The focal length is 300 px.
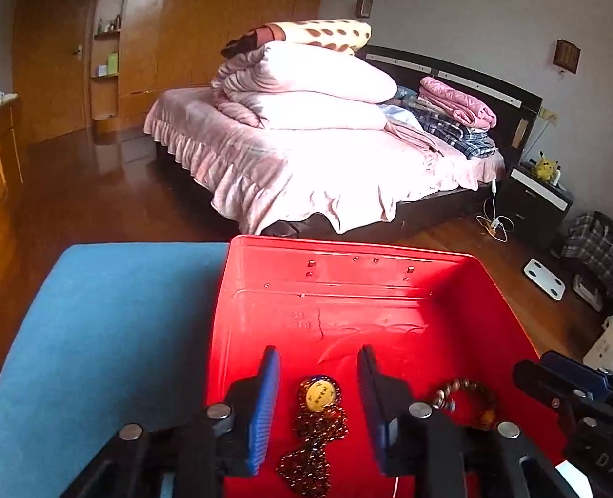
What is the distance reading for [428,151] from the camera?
1.202 metres

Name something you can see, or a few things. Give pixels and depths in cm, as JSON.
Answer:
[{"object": "yellow pendant", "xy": [318, 396], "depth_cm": 19.8}]

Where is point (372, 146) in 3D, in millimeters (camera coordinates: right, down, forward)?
(233, -374, 1023)

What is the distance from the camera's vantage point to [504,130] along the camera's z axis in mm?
1807

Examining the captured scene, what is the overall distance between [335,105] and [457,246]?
0.969 meters

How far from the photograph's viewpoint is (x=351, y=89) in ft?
3.326

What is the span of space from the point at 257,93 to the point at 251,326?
0.918 meters

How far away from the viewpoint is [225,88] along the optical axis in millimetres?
1043

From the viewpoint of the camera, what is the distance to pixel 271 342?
9.58 inches

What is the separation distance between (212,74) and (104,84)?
1.176 metres

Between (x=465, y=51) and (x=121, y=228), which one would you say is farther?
(x=465, y=51)

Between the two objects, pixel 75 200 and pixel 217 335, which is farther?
pixel 75 200

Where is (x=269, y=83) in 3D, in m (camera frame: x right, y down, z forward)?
(-0.122, -0.538, 0.858)

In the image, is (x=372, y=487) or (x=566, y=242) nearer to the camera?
(x=372, y=487)

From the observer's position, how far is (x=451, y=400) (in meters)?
0.207

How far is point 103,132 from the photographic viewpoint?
7.805ft

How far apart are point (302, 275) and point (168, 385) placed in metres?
0.153

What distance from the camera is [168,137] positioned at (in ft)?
4.841
